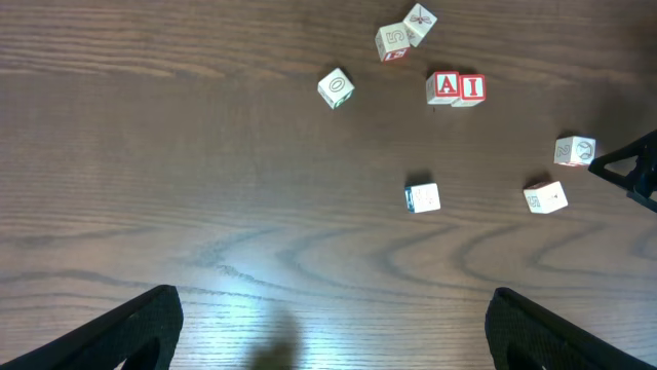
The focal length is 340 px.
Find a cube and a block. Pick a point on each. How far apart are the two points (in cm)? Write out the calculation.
Cube: at (336, 87), depth ≈ 37.7 cm
Block: at (546, 195), depth ≈ 38.9 cm
Offset in the image plane ≈ 27.6 cm
Depth offset = 38.9 - 37.7 = 1.2 cm
Straight-line distance = √(offset in the image plane² + depth offset²) = √(27.6² + 1.2²) = 27.6 cm
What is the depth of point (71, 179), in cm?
38.7
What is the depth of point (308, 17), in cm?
40.8
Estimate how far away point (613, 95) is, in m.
0.428
